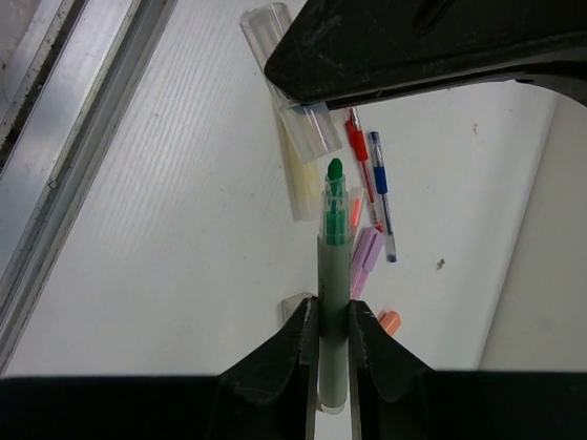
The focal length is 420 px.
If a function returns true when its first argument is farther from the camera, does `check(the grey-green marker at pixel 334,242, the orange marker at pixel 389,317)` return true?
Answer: No
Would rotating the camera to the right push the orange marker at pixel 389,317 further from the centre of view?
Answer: No
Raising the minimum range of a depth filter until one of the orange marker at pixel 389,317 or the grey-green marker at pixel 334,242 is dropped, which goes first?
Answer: The grey-green marker
